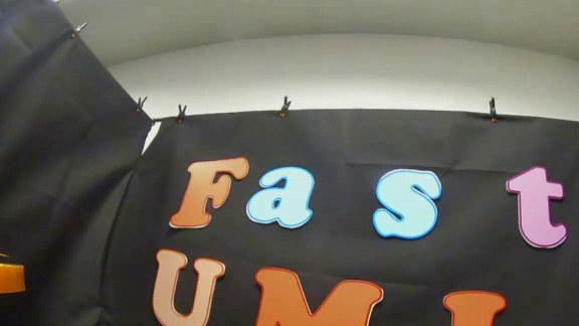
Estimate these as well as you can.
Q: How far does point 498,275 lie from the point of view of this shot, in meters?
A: 0.61 m
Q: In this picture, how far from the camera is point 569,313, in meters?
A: 0.48 m
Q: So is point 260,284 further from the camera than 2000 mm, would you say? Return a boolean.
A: False
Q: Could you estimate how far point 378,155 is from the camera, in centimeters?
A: 90 cm
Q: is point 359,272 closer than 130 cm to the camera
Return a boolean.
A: True
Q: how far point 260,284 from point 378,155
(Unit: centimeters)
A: 50 cm
